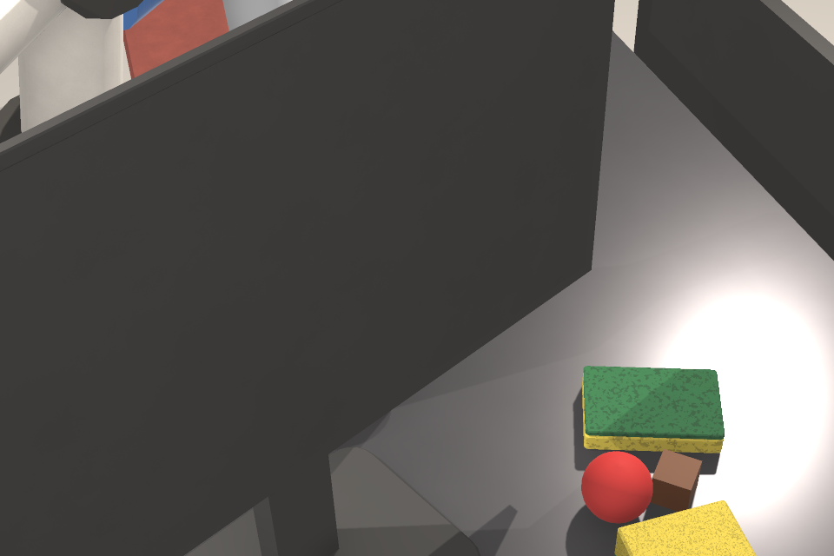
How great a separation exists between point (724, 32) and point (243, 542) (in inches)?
32.24

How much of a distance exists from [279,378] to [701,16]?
879 mm

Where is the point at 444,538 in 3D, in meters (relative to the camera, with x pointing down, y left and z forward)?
(0.206, -0.022, 1.071)

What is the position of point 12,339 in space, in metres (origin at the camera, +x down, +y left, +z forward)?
(0.032, 0.209, 0.699)

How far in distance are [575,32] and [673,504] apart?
1.332 feet

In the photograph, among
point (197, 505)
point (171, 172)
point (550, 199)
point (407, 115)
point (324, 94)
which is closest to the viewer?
point (171, 172)

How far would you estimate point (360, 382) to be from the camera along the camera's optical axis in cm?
94.6

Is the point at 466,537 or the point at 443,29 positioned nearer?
the point at 443,29

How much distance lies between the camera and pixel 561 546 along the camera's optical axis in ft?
3.52

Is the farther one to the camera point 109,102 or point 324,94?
point 324,94

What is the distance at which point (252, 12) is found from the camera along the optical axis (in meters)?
1.21

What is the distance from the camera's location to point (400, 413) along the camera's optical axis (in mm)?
1178

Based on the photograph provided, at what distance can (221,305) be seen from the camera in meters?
0.80

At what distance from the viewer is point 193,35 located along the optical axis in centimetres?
233.8

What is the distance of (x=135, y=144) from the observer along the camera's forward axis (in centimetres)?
68.8

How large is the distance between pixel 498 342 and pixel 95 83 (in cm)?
42.6

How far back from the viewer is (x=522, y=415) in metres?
1.17

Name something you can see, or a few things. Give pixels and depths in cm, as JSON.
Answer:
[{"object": "ball", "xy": [617, 486], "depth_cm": 105.2}]
